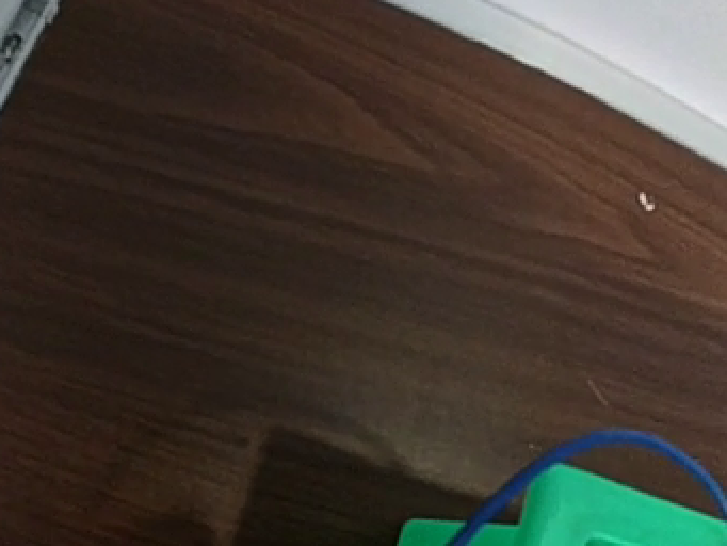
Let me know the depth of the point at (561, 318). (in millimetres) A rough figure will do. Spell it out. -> two hundred eleven millimetres
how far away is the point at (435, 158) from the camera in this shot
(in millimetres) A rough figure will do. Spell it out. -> two hundred twelve millimetres
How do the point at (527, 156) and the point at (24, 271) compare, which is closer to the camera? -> the point at (24, 271)
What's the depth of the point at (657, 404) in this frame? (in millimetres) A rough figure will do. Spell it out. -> two hundred fifteen millimetres
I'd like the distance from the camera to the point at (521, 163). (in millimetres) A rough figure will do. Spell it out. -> two hundred twenty-three millimetres
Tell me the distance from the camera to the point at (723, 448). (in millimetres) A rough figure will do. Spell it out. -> two hundred twenty millimetres
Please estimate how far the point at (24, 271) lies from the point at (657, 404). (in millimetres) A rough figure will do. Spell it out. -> one hundred ninety millimetres
